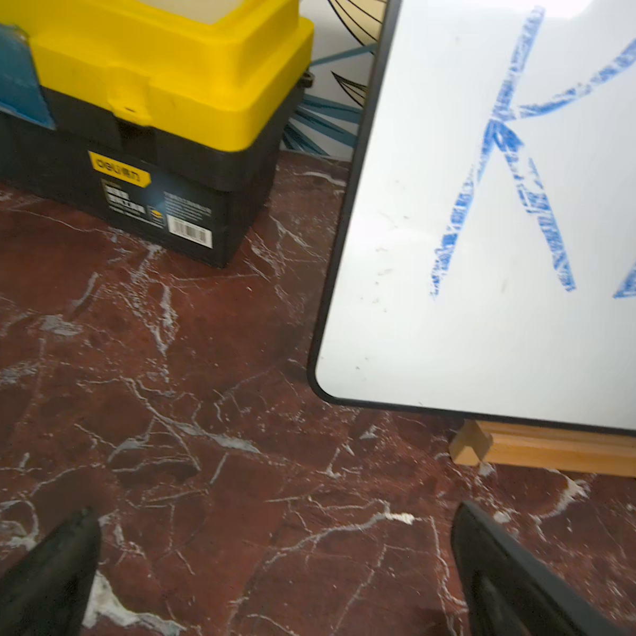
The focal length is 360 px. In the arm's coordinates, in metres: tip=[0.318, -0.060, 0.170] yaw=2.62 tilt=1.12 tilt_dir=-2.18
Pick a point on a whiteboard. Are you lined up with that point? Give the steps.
Whiteboard: at (556, 270)
Going straight down, the gripper lands at: (228, 566)
Gap right in the image ≈ 0.158 m
Gap up in the image ≈ 0.118 m
Image right, in the arm's axes = (cos(yaw), sin(yaw)) = (cos(2.62), sin(2.62)) = (-0.867, 0.498)
Image up, in the arm's axes = (-sin(yaw), cos(yaw)) = (-0.498, -0.867)
Move = gap right * image right + gap up * image up = 0.158 * (-0.867, 0.498) + 0.118 * (-0.498, -0.867) = (-0.196, -0.024) m
Target = tip + move = (0.318, -0.060) + (-0.196, -0.024) = (0.122, -0.084) m
Distance to move = sqrt((-0.196)^2 + (-0.024)^2) = 0.197 m
Lined up (within 0.02 m)? 0.197 >= 0.02, so no
